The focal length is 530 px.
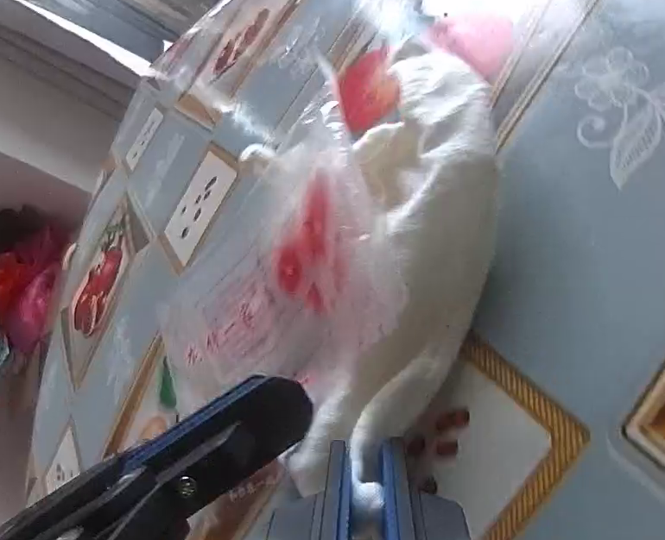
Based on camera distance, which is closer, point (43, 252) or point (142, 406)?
point (142, 406)

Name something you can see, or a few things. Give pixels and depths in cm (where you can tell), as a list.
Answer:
- bag (274,281)
- tissue (438,212): 12.5 cm

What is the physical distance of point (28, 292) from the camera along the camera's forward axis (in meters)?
1.086

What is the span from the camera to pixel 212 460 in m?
0.113

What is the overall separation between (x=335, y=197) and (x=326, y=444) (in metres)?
0.067

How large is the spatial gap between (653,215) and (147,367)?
24.5 cm

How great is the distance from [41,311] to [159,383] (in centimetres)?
102.4

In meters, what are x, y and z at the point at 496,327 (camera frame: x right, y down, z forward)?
(0.041, 0.014, 0.128)

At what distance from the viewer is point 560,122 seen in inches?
5.35

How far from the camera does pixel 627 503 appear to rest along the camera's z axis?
0.087 metres

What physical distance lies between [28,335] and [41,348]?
0.048 metres

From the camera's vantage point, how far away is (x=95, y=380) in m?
0.324

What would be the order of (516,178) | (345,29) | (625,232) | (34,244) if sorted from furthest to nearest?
(34,244), (345,29), (516,178), (625,232)

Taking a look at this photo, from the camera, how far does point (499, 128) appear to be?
0.498ft

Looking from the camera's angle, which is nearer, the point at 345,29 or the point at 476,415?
the point at 476,415

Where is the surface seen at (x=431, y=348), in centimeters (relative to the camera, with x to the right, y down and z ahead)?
(2.4, 1.9, 12.9)

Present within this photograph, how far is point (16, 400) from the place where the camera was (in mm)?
1192

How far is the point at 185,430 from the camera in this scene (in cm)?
11.8
